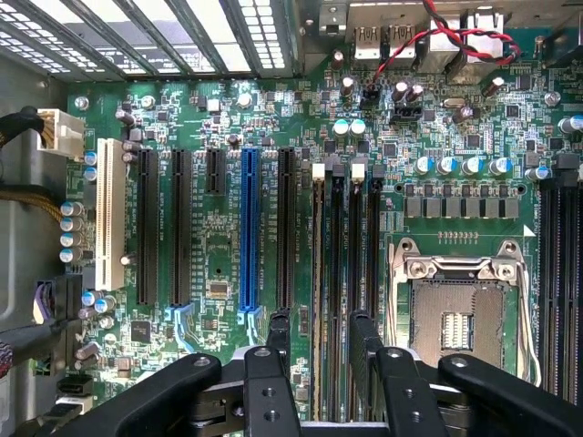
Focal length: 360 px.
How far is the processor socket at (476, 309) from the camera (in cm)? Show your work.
True span ~ 7.6 cm
Opposite edges: (386, 308), (530, 310)
Span in pixels = sqrt((530 - 386)**2 + (310 - 308)**2) = 144 px
Depth = focal length * true span / span in pixels = 360 * 7.6 / 144 = 19.0 cm
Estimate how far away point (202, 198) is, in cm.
21.0
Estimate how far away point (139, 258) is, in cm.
20.2
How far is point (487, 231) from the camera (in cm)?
19.7
